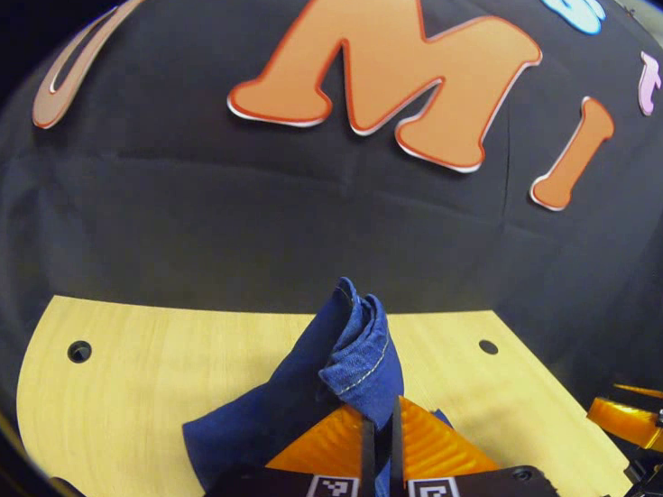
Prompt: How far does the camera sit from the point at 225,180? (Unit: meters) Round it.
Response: 0.32

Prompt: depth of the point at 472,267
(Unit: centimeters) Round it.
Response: 54

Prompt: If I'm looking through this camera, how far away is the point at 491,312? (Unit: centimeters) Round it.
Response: 74

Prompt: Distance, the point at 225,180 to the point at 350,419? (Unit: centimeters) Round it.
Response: 31

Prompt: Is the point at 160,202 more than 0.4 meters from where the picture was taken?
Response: No

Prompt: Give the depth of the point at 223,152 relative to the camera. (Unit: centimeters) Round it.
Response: 30

